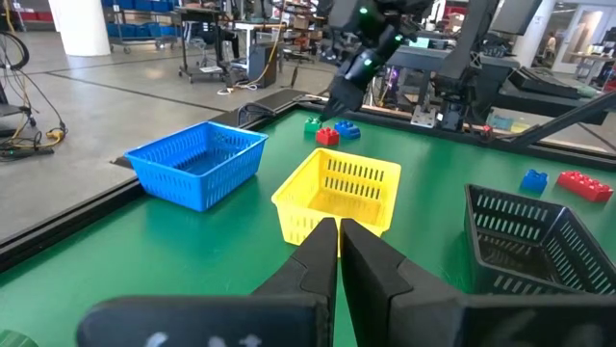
> If the camera pans steadily, which direction, right or left, makes the blue block at (529, 179) drop out of view soonest?
left
> If the image were mistakenly rotated 180 degrees, which side of centre would the red block at (587, 187) land on, right or left?
left
